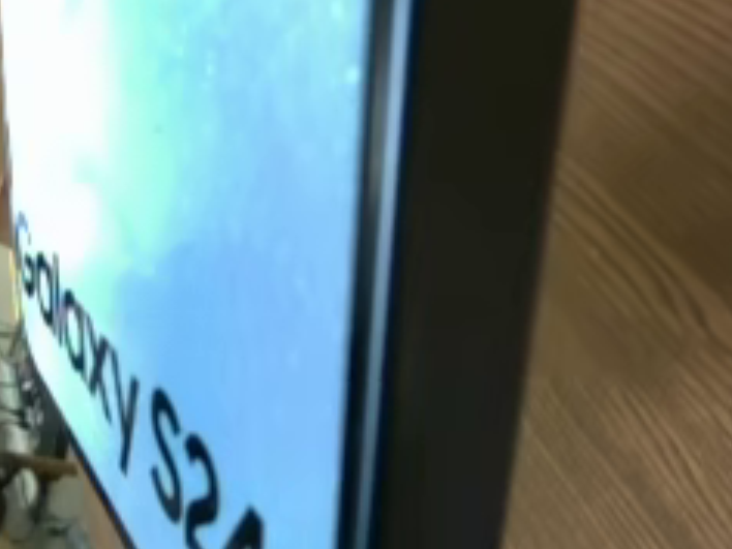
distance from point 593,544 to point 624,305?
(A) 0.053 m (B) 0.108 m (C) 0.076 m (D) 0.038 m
(B) 0.108 m
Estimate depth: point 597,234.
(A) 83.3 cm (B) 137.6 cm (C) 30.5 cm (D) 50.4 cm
(D) 50.4 cm
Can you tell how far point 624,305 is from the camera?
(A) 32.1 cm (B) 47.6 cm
(B) 47.6 cm
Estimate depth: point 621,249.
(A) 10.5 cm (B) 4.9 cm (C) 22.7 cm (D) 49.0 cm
(D) 49.0 cm
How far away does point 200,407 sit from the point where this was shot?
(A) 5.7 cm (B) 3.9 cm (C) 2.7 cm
(A) 5.7 cm
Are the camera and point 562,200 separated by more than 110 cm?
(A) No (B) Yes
(A) No
